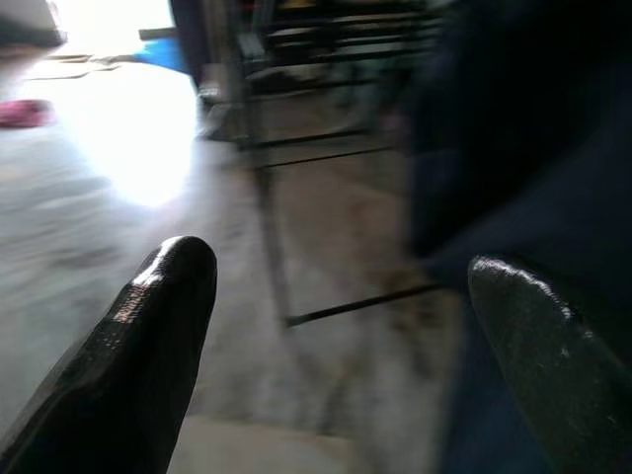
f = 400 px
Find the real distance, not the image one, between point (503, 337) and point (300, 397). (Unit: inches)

Roughly 31.9 inches.

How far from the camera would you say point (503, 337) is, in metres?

I'd say 0.087 metres.

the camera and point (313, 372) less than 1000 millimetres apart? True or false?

true

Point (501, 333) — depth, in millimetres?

Point (501, 333) sits about 88 millimetres away.

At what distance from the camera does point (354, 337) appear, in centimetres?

The depth is 91.1 centimetres.

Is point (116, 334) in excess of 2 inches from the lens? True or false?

true

